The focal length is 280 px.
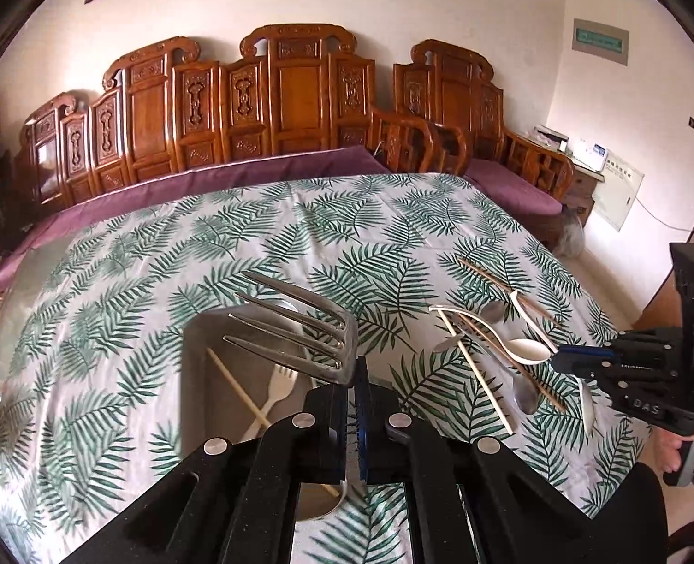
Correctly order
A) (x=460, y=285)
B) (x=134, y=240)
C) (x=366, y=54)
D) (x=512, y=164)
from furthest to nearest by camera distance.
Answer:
1. (x=512, y=164)
2. (x=366, y=54)
3. (x=134, y=240)
4. (x=460, y=285)

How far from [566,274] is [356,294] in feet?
1.47

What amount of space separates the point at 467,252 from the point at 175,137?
49.40 inches

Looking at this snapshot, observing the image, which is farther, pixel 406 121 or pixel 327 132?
pixel 327 132

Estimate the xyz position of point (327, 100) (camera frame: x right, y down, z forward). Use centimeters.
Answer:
(-9.2, -82.2, 109.2)

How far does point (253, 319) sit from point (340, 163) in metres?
0.93

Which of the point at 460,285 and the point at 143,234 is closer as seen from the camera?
the point at 460,285

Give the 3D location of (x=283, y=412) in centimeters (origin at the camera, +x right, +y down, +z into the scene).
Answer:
(-6.2, 12.5, 24.7)

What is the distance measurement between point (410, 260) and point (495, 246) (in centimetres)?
20.1

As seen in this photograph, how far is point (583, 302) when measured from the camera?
1.303 ft

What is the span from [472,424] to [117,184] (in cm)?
156.4

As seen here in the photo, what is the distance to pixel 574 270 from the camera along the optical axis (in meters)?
1.37

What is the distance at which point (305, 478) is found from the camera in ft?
0.21

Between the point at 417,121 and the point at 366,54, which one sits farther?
the point at 366,54

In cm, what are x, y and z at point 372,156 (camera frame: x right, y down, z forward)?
(11.1, -55.2, 115.5)

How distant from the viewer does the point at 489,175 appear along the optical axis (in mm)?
1090

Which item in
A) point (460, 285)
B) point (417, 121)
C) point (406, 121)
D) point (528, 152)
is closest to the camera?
point (460, 285)

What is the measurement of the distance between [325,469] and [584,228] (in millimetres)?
2103

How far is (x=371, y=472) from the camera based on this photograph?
6.5 cm

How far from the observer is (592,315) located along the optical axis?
0.37m

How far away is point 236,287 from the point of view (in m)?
0.37

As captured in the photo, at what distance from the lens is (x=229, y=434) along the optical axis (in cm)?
22.6

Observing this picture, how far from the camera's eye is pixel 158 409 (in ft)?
0.76
